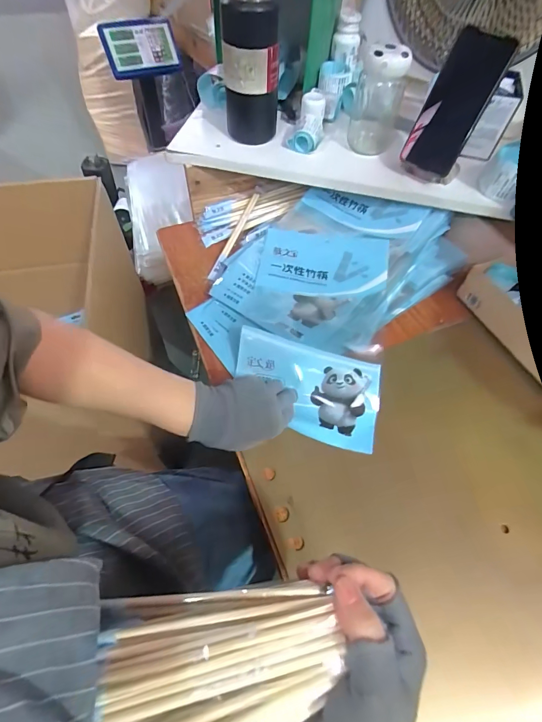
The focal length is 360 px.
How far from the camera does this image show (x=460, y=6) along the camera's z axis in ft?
1.820

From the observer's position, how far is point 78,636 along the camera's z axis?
0.180 meters

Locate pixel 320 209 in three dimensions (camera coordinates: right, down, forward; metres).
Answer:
(0.085, -0.259, 0.609)

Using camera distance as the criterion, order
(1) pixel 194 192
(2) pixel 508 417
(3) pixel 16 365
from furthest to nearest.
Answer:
(1) pixel 194 192, (2) pixel 508 417, (3) pixel 16 365

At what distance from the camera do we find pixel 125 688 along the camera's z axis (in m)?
0.208

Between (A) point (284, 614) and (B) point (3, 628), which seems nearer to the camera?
(B) point (3, 628)

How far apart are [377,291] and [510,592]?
47.1cm

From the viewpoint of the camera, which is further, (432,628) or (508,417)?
(508,417)

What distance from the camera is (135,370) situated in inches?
13.77

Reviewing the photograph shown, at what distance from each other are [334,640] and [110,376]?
0.273m

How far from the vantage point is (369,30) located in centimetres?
65.7

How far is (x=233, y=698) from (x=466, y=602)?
46.4 centimetres

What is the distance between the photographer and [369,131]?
0.605 metres

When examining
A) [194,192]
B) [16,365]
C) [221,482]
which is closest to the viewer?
[16,365]

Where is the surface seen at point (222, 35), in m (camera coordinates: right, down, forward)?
(-0.069, -0.465, 0.509)

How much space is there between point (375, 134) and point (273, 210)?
0.688ft

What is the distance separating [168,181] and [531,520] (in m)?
1.158

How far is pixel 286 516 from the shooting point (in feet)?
1.341

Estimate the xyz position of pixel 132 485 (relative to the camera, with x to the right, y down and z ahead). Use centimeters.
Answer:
(-16.7, 15.0, 42.9)

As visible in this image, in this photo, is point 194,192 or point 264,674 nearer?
point 264,674

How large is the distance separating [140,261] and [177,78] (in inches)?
44.42

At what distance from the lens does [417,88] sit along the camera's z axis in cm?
66.1

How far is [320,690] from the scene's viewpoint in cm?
20.9
